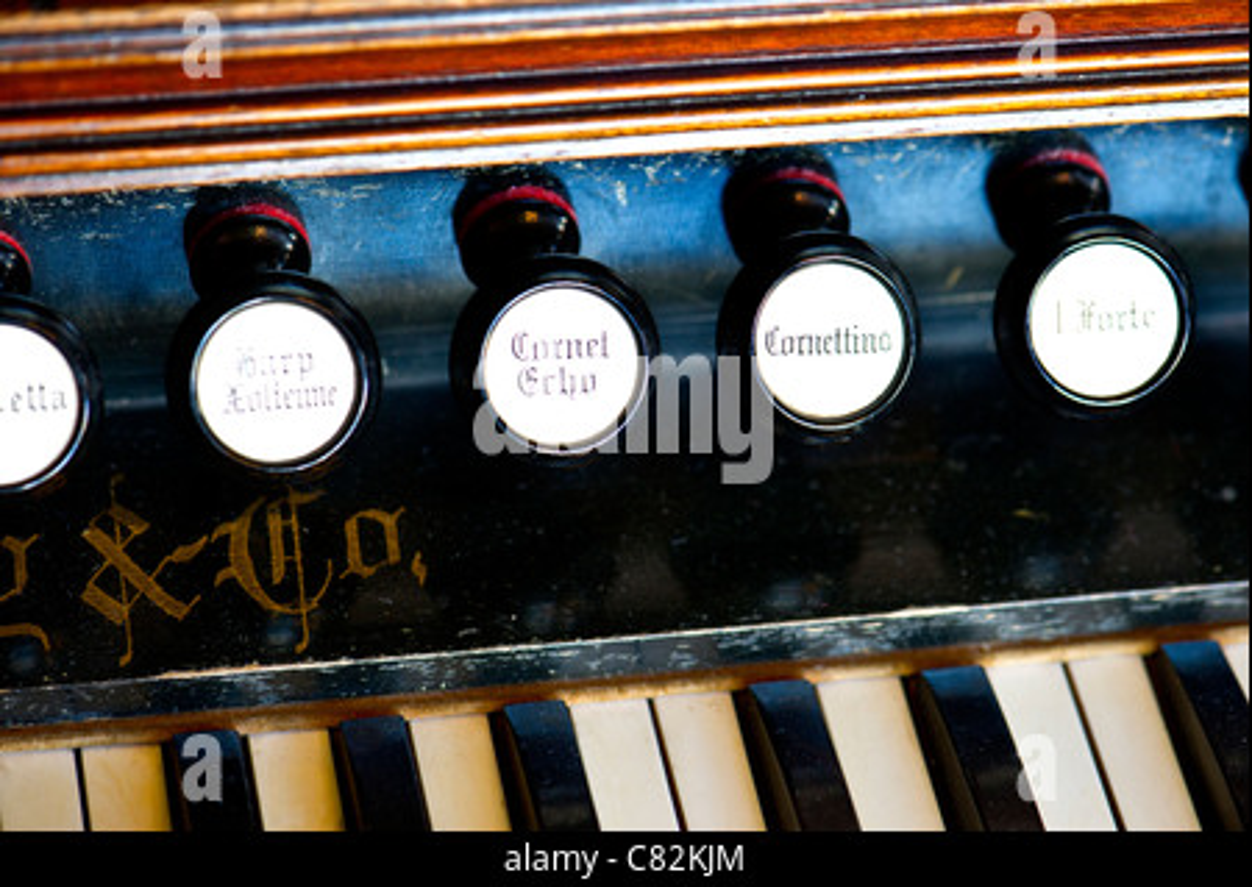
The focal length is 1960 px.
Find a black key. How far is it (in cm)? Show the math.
Pixel: (972, 752)
Opposite edges: (939, 671), (1005, 829)
Size in pixels = sqrt((1005 - 939)^2 + (829 - 671)^2) = 171 px
Physical size ≈ 3.0 cm
Distance = focal length * physical size / size in pixels = 1960 * 3.0 / 171 = 34.4 cm
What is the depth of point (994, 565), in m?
0.350
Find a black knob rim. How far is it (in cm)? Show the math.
Pixel: (262, 298)
Opposite edges: (171, 351), (379, 387)
Size in pixels = sqrt((379 - 171)^2 + (387 - 351)^2) = 211 px
Physical size ≈ 3.2 cm
Distance = focal length * physical size / size in pixels = 1960 * 3.2 / 211 = 29.7 cm
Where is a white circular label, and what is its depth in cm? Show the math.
Pixel: (274, 382)
Opposite edges: (193, 371), (357, 393)
Size in pixels = sqrt((357 - 193)^2 + (393 - 371)^2) = 165 px
Physical size ≈ 2.5 cm
Distance = focal length * physical size / size in pixels = 1960 * 2.5 / 165 = 29.7 cm
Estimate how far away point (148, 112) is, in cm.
29.6
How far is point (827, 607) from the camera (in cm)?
34.5
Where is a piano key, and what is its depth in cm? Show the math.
Pixel: (1130, 743)
Opposite edges: (1097, 657), (1167, 829)
Size in pixels = sqrt((1167 - 1097)^2 + (829 - 657)^2) = 186 px
Physical size ≈ 3.4 cm
Distance = focal length * physical size / size in pixels = 1960 * 3.4 / 186 = 35.8 cm
